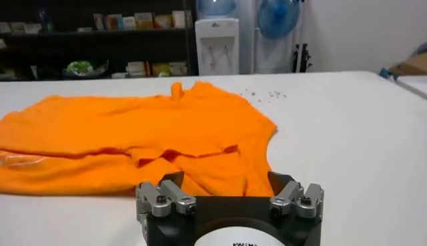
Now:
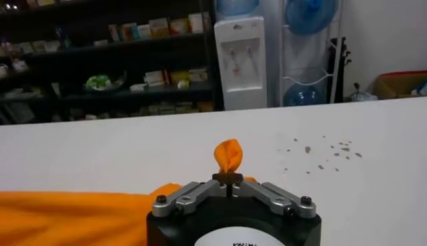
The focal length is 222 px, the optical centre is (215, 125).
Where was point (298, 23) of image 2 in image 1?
[267, 27]
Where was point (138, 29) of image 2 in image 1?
[123, 20]
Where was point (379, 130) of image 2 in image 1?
[302, 86]
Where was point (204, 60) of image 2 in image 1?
[184, 54]
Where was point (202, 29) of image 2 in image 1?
[184, 25]
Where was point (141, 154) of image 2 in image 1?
[134, 96]
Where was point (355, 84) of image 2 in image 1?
hidden
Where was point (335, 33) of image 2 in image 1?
[298, 39]
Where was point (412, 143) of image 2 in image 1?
[318, 92]
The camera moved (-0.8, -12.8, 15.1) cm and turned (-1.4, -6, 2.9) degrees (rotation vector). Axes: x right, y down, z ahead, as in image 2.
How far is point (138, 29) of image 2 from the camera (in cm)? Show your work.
In image 1: (123, 20)
Lens distortion: small
Corrected for the turn = (123, 20) rotated by (1.4, 6, -2.9) degrees = (143, 22)
Parallax in y = 22 − 29 = -7 px, too small to triangulate
Depth ≈ 165.5 cm
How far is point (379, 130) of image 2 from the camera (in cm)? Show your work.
In image 1: (302, 86)
Lens distortion: small
Corrected for the turn = (302, 86) rotated by (1.4, 6, -2.9) degrees = (328, 73)
Parallax in y = 73 − 130 = -57 px
Pixels from centre = 73 − 125 = -52 px
Depth = (focal length × move down − pixels from centre × move ahead) ÷ parallax = (222 × (-12.8) − (-52) × 15.1) ÷ (-57) = (-2841.6 − (-785.2)) ÷ (-57) = -2056.4 ÷ (-57) = 36.1 cm
